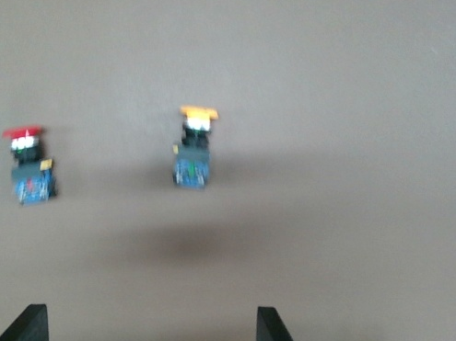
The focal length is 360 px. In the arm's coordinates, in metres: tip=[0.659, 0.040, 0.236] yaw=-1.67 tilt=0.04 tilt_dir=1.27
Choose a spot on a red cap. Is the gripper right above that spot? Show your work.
Red cap: pixel (32, 130)
Going straight down, the gripper lands at: (175, 216)
Gap right in the image ≈ -0.145 m
Gap up in the image ≈ 0.098 m
Image right, in the arm's axes = (cos(yaw), sin(yaw)) = (cos(-1.67), sin(-1.67)) = (-0.099, -0.995)
Image up, in the arm's axes = (-sin(yaw), cos(yaw)) = (0.995, -0.099)
Move = gap right × image right + gap up × image up = -0.145 × (-0.099, -0.995) + 0.098 × (0.995, -0.099) = (0.112, 0.135) m
Goal = tip + move = (0.659, 0.040) + (0.112, 0.135) = (0.771, 0.175) m
Length of the move = √(0.112² + 0.135²) = 0.175 m
Lined up (within 0.02 m)? 0.175 ≥ 0.02, so no
